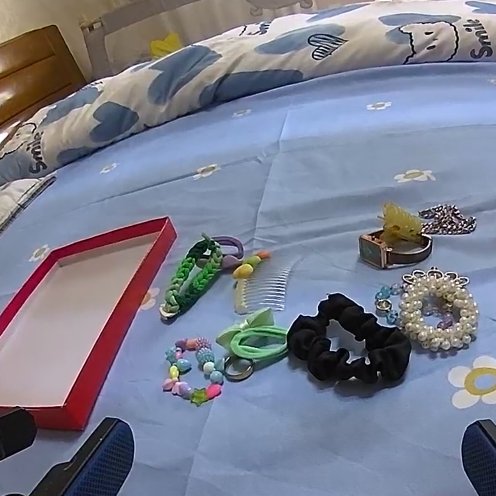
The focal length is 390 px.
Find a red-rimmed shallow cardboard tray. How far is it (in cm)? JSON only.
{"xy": [48, 352], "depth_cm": 35.5}
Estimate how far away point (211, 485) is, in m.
0.209
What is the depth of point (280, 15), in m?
1.321
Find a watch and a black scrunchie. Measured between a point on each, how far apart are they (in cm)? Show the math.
Watch: pixel (378, 253), depth ≈ 33.3 cm
Black scrunchie: pixel (389, 348), depth ≈ 24.1 cm
Difference across the image ≈ 7.3 cm
Depth difference = 33.3 - 24.1 = 9.2 cm
Straight-line distance = sqrt(difference across the image^2 + depth difference^2) = sqrt(7.3^2 + 9.2^2) = 11.7 cm
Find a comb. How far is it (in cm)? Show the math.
Pixel: (264, 288)
Opposite edges: (235, 285), (286, 285)
Apparent size = 286 - 235 = 51 px
Actual size ≈ 4.6 cm
Distance = focal length * actual size / apparent size = 390 * 4.6 / 51 = 35.2 cm
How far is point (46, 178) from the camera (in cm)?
87.3
